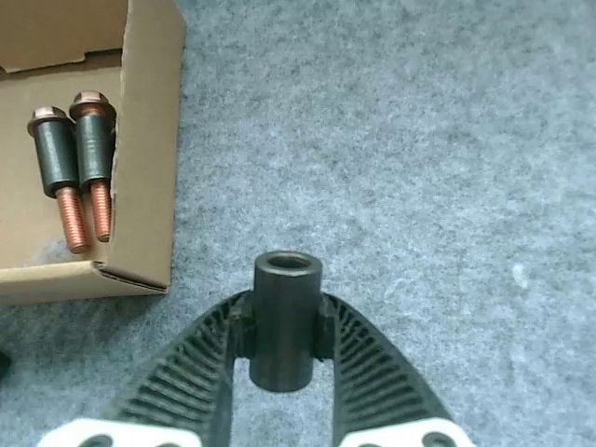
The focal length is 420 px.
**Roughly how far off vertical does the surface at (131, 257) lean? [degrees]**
2°

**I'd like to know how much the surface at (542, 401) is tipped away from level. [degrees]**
0°

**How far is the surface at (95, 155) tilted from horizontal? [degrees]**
22°

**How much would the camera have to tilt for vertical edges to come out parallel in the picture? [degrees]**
70°

